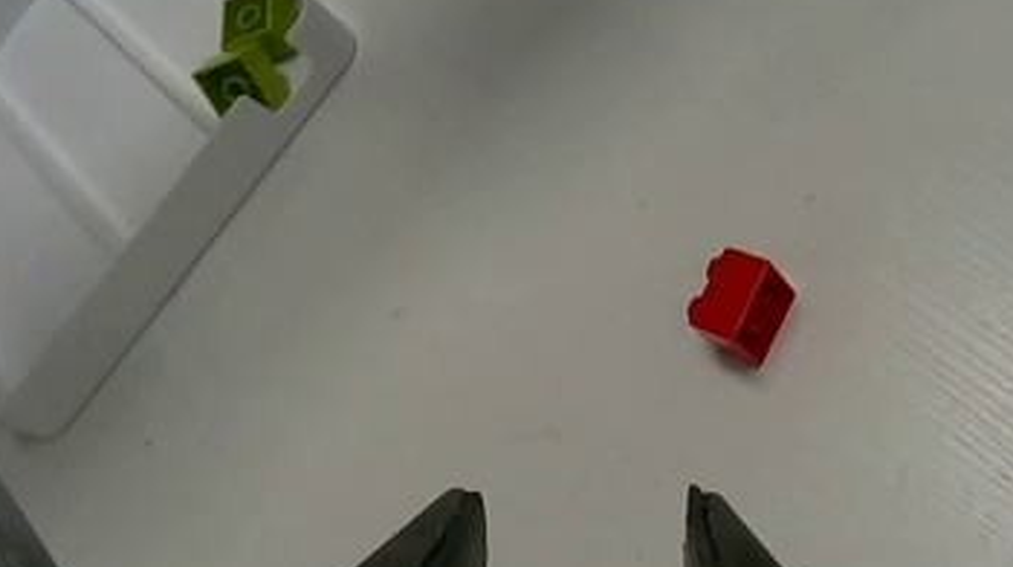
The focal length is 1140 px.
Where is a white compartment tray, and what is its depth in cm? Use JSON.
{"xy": [41, 175], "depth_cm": 63.8}
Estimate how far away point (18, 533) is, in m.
0.568
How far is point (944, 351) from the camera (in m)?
0.393
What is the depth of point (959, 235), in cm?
40.3
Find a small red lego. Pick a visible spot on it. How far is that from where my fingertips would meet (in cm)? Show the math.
Where the fingertips would meet: pixel (583, 519), depth ≈ 14.9 cm
Small red lego: pixel (742, 305), depth ≈ 39.6 cm
Forward = object depth - fingertip depth = 39.6 - 14.9 = 24.7 cm
Right of the fingertips ≈ 4.5 cm
Down from the fingertips ≈ -4.7 cm
Total distance = sqrt(forward^2 + right^2 + down^2) = sqrt(24.7^2 + 4.5^2 + (-4.7)^2) = 25.5 cm
